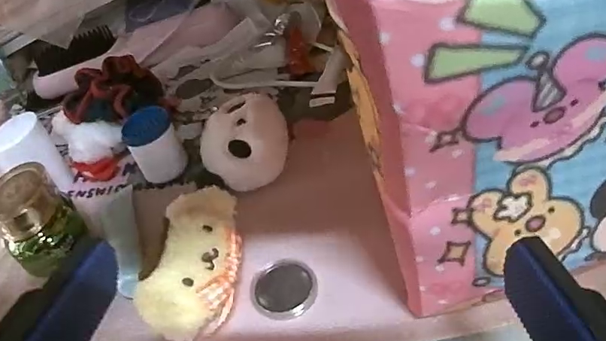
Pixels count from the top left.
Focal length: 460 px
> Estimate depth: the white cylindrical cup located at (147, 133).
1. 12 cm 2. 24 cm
2.
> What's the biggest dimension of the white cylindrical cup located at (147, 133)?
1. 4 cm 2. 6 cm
1.
